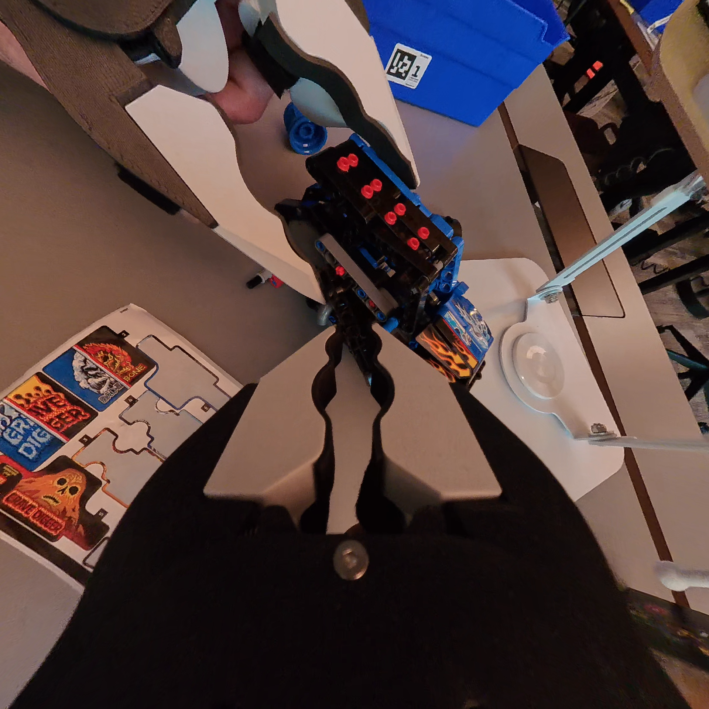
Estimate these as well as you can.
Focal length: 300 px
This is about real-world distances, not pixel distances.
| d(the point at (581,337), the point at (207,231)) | 0.375 meters. |
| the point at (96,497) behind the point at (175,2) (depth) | 0.046 meters. |
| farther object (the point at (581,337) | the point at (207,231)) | The point at (581,337). |
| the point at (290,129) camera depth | 0.229 meters. |
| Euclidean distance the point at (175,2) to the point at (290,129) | 0.152 meters. |
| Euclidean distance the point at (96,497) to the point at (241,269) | 0.143 meters. |
